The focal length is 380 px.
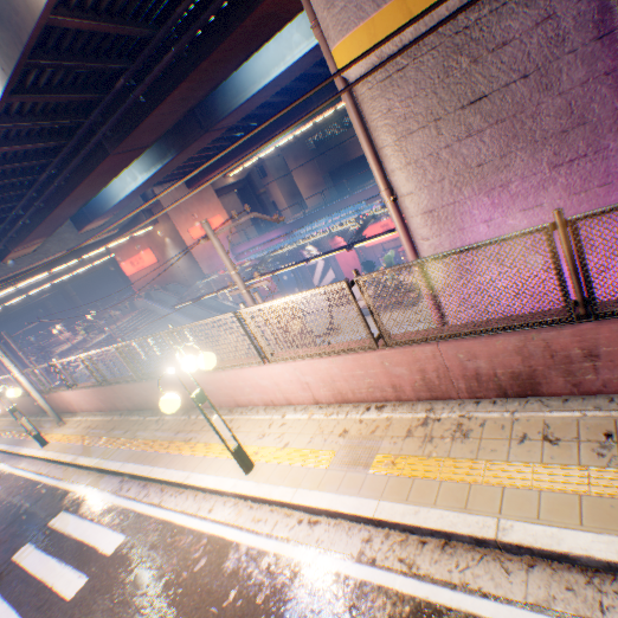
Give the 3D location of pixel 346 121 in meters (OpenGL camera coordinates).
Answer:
(4.88, 24.01, -48.76)

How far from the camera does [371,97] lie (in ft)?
18.1

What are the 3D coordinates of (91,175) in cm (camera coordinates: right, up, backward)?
(-917, 562, -1658)

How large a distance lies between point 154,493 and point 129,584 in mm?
1971

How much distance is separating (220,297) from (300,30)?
26.4 meters

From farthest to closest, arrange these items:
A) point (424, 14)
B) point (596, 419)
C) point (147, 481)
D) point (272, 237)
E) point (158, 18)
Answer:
point (272, 237)
point (158, 18)
point (147, 481)
point (596, 419)
point (424, 14)

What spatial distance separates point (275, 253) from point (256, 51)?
37.3ft

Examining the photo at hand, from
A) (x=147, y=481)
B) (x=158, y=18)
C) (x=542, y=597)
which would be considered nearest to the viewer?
(x=542, y=597)

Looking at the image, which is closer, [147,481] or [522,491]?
[522,491]

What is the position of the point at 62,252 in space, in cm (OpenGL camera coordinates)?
(-1789, 405, -2847)

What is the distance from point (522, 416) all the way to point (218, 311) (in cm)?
3503

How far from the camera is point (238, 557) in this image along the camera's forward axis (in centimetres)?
513

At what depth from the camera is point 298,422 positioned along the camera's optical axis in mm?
6956

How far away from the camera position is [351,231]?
31.3 meters

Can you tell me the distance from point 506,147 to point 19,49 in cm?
1153

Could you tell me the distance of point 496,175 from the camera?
5.17m

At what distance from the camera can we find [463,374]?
512 cm

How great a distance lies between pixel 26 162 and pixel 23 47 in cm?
794

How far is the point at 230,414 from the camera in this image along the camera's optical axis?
28.0ft

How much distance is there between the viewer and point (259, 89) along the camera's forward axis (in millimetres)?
16524

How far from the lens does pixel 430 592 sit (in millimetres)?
3586

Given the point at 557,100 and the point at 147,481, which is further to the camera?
the point at 147,481

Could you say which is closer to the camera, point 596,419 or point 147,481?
point 596,419
